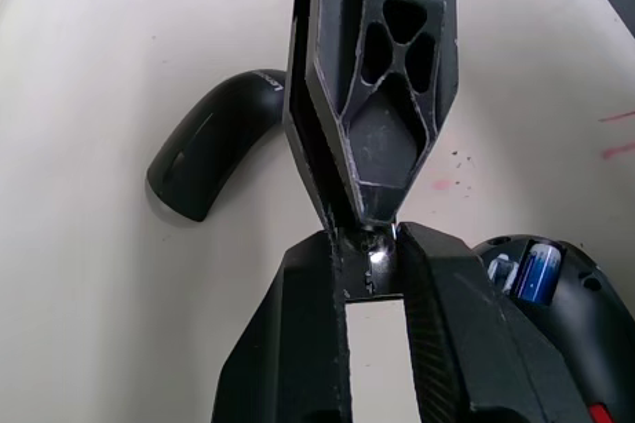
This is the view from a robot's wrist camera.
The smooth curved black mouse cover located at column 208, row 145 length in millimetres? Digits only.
94

